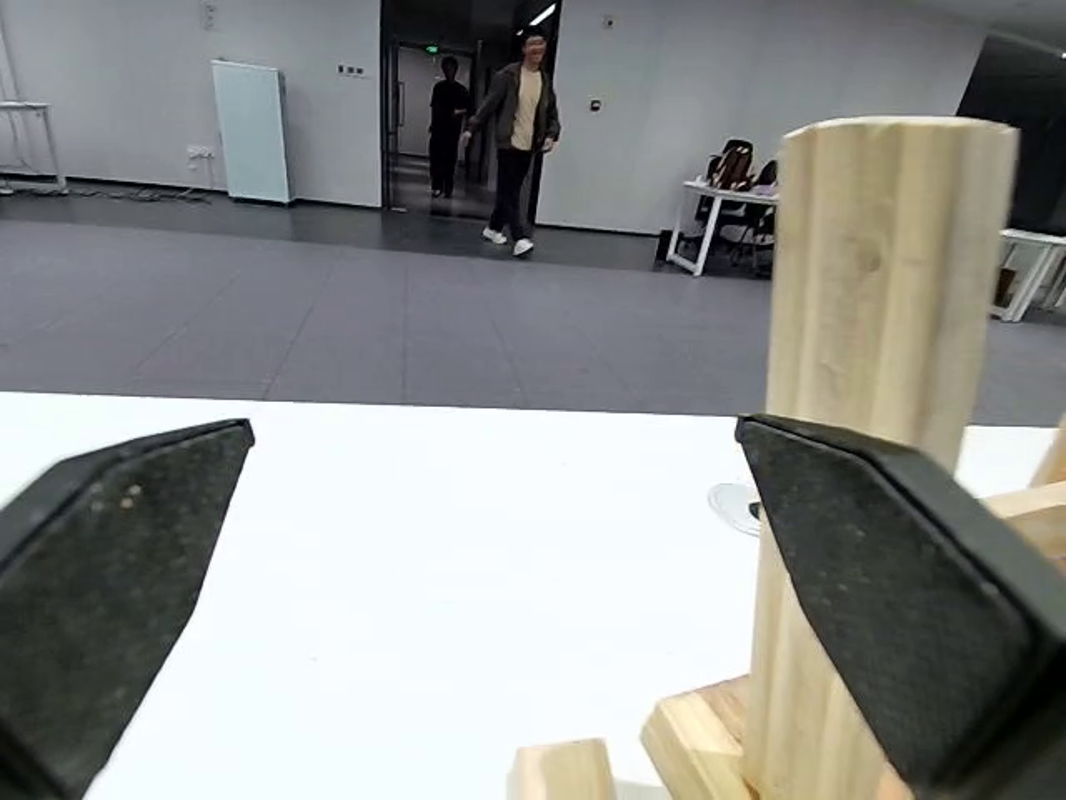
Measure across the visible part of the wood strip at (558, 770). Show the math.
Real size: about 3.7 cm
Endpoints: (513, 770), (610, 770)
Size in pixels = 610 - 513 = 97 px
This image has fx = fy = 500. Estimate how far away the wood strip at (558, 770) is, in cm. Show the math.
Distance from the camera = focal length * real size / size in pixels = 500 * 3.7 / 97 = 19.1 cm
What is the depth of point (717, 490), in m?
0.397
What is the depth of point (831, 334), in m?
0.112
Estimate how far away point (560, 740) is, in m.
0.216
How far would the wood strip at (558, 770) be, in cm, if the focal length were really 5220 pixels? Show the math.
Distance from the camera = focal length * real size / size in pixels = 5220 * 3.7 / 97 = 199.1 cm
